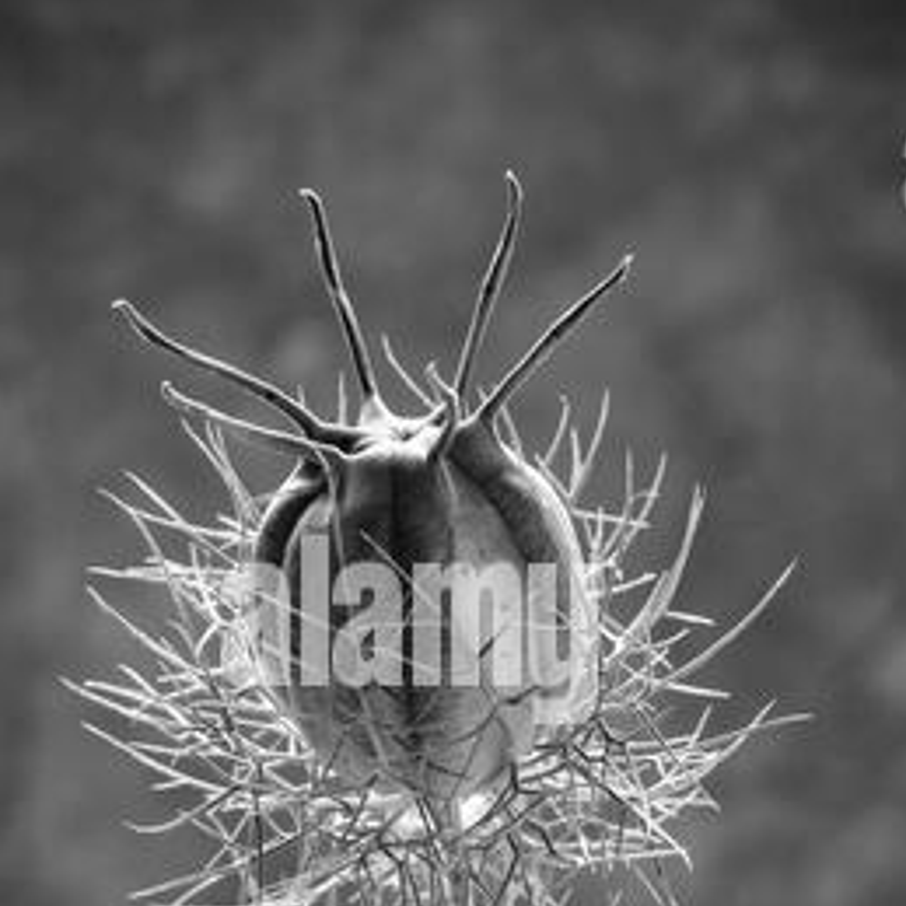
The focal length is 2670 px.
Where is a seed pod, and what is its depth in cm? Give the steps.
Location: (421, 568)
Endpoints: (316, 197), (449, 799)
Apparent size = sqrt((449 - 316)^2 + (799 - 197)^2) = 617 px
Physical size: about 4.2 cm
Depth = focal length * physical size / apparent size = 2670 * 4.2 / 617 = 18.2 cm
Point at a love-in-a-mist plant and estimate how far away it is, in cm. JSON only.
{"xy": [428, 848], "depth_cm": 19.4}
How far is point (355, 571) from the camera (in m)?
0.18
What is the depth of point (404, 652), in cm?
18.1
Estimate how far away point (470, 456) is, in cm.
18.5
